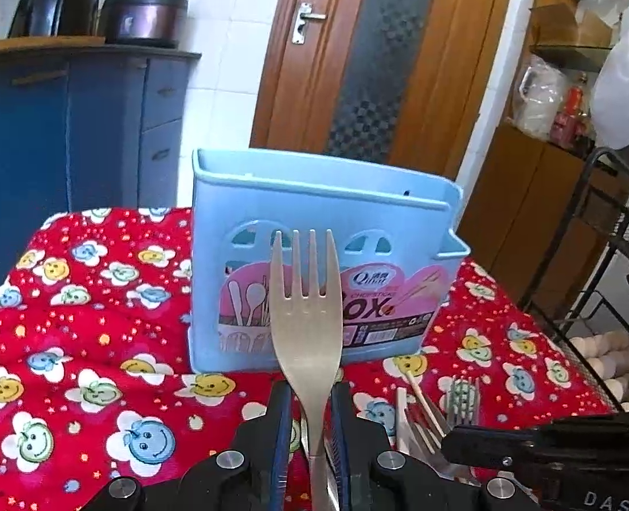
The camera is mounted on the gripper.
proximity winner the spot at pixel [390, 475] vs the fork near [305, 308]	The spot at pixel [390, 475].
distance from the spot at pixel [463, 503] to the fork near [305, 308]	9 cm.
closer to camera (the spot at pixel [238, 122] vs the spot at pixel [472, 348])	The spot at pixel [472, 348].
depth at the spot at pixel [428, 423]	21 cm.
